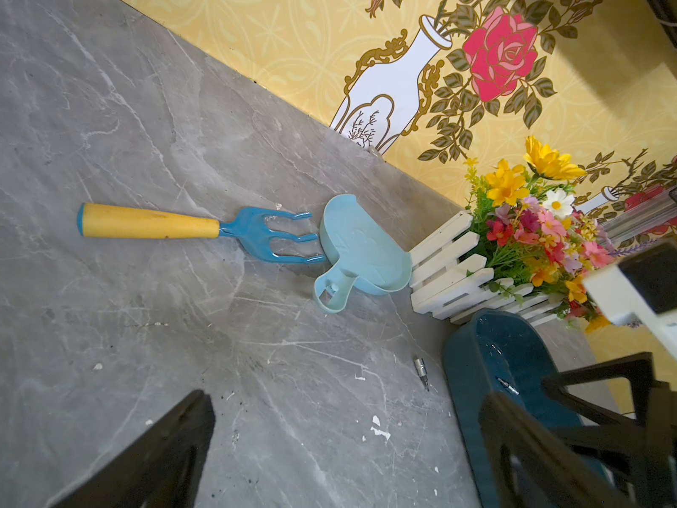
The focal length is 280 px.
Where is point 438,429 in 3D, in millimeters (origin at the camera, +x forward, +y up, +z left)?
(317, -182, -111)

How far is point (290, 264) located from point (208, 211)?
0.333 feet

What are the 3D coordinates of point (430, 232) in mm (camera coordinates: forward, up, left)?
(516, 37, -169)

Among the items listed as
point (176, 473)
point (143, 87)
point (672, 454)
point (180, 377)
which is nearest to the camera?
point (176, 473)

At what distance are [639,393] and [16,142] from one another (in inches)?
20.43

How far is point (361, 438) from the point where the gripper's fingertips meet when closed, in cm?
20.8

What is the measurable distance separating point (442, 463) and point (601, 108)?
24.19 inches

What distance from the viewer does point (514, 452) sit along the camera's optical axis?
3.13 inches

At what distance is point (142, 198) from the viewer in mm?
271

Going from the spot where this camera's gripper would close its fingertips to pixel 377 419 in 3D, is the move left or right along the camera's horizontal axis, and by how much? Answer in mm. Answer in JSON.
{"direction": "right", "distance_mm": 38}

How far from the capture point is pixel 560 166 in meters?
0.286

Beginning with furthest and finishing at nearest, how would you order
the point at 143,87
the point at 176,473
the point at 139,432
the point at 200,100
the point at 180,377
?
the point at 200,100 → the point at 143,87 → the point at 180,377 → the point at 139,432 → the point at 176,473

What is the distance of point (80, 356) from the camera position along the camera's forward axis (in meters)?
0.196

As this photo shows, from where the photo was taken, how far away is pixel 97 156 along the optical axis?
0.267 m

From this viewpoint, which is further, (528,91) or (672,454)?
(528,91)

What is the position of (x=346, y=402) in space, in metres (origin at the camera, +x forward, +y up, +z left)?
(0.279, -0.135, -0.008)

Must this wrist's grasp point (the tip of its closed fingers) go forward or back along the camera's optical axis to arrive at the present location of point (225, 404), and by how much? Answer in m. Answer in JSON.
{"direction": "forward", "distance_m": 0.130}

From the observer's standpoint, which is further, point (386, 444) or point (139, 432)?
point (386, 444)

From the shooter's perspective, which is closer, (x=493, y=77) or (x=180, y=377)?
(x=180, y=377)

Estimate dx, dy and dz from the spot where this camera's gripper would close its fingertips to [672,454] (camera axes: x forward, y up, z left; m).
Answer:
(0.035, -0.039, -0.154)

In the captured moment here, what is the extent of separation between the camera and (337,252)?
0.329 meters

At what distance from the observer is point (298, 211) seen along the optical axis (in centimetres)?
36.9

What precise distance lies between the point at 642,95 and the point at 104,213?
2.594 ft

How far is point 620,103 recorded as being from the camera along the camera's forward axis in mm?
489

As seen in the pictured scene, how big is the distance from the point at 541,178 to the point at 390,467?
32.6cm

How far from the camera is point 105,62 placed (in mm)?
322

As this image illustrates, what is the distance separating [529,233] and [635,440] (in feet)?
0.609
